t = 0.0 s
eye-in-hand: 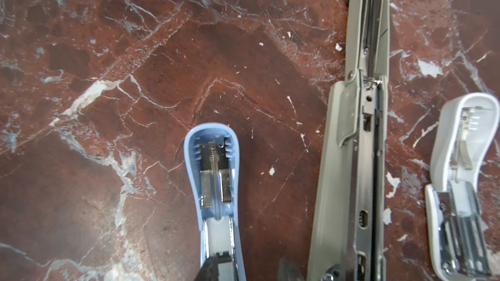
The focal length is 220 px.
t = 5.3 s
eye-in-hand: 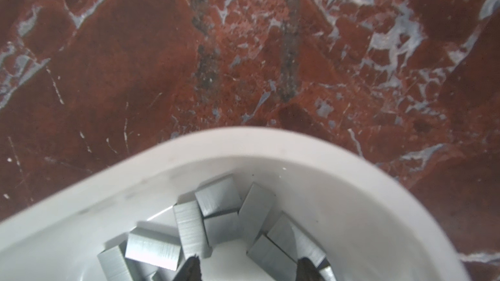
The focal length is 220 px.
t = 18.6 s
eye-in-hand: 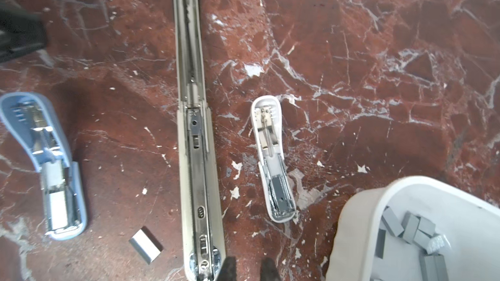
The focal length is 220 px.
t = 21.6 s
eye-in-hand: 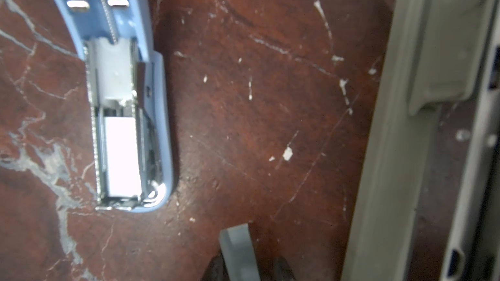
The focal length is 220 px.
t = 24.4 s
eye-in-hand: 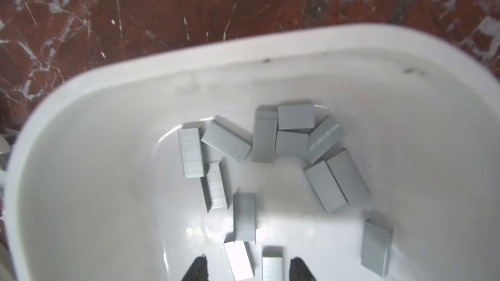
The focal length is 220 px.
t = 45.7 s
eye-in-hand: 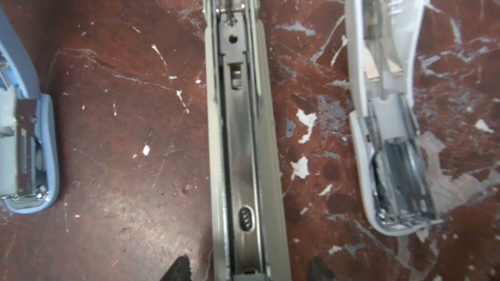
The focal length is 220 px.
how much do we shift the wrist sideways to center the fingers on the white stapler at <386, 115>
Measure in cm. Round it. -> 7 right
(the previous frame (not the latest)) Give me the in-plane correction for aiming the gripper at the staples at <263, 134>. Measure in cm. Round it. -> 1 right, then 4 up
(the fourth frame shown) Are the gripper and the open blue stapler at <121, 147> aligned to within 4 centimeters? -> no
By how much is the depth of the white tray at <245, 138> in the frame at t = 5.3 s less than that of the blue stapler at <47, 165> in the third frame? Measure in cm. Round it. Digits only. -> 13
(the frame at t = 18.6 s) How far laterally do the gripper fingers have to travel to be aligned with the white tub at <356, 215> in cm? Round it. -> 10 right
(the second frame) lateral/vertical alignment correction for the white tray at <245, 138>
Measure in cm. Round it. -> 0 right, then 7 up
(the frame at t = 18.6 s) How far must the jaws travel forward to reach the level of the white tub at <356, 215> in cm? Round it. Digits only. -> 8
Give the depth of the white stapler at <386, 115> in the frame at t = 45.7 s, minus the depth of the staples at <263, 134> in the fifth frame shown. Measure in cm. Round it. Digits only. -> -2
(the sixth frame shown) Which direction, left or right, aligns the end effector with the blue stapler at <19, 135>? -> left
